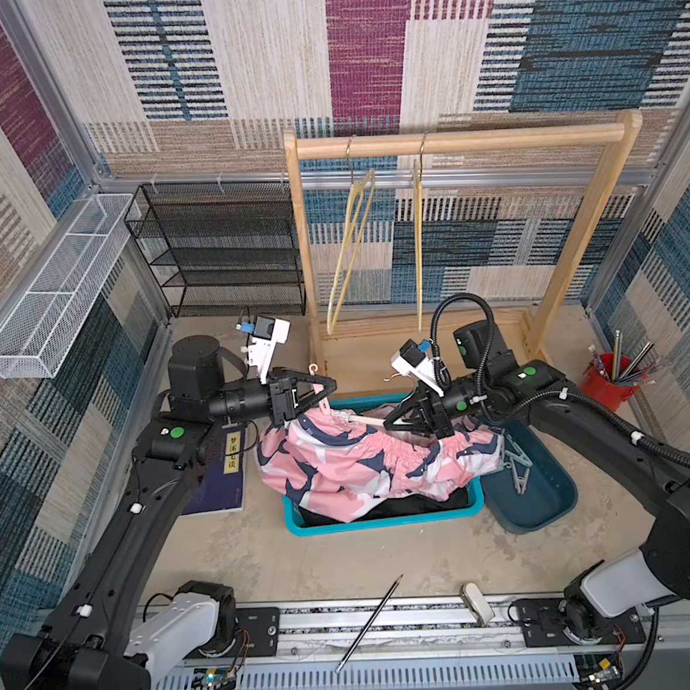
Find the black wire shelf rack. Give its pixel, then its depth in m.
(215, 249), 1.116 m
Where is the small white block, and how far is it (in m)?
(478, 606), 0.754 m
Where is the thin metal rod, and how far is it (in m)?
(391, 592), 0.790 m
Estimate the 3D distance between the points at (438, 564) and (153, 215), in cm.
93.2
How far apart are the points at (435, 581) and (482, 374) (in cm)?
42.2
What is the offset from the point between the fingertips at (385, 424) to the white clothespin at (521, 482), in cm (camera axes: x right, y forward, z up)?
28.3, 17.4, -14.5
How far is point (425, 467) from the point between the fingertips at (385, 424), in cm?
9.5
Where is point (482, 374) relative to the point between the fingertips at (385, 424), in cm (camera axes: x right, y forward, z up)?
13.1, -9.7, 8.6
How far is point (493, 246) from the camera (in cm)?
113.9
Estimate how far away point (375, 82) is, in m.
0.820
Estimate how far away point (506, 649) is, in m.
0.737
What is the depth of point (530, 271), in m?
1.197
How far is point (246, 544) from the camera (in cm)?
84.5
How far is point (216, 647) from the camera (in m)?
0.687
